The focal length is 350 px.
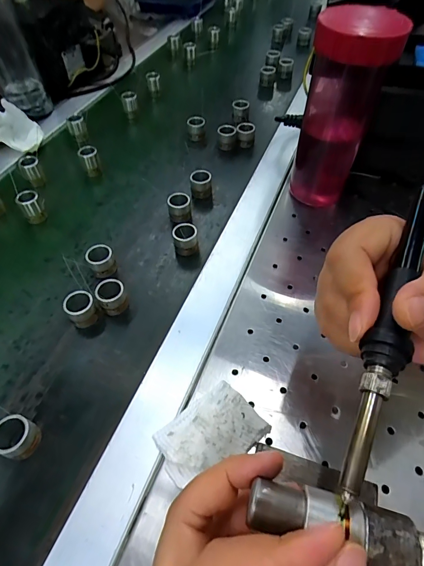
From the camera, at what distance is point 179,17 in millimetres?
974

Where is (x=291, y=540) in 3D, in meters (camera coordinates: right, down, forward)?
(0.028, 0.090, 0.122)

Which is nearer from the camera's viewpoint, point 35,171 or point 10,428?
point 10,428

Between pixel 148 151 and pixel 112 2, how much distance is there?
24.43 inches

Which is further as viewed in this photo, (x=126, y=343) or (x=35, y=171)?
(x=35, y=171)

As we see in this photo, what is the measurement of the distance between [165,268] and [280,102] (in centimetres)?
41.4

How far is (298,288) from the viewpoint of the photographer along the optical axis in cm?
32.4

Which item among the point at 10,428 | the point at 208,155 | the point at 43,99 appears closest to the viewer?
the point at 10,428

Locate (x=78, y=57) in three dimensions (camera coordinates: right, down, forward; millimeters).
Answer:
(-232, -392, 608)

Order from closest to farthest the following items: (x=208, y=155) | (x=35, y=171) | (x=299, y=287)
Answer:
(x=299, y=287) < (x=35, y=171) < (x=208, y=155)

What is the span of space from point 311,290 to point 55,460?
0.248 metres

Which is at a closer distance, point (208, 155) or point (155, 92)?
point (208, 155)

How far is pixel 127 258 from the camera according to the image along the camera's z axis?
1.172 feet

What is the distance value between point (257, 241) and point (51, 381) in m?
0.229

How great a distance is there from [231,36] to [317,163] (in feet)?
2.856

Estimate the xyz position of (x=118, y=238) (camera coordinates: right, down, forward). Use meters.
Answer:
(-0.100, -0.048, 0.375)

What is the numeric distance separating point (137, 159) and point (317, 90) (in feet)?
0.790

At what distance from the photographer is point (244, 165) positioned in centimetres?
47.4

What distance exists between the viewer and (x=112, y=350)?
0.980ft

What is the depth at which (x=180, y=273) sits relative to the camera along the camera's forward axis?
13.75 inches

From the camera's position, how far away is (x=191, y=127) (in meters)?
0.491

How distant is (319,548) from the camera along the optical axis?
0.121 metres

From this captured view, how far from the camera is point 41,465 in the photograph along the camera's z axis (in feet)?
0.809
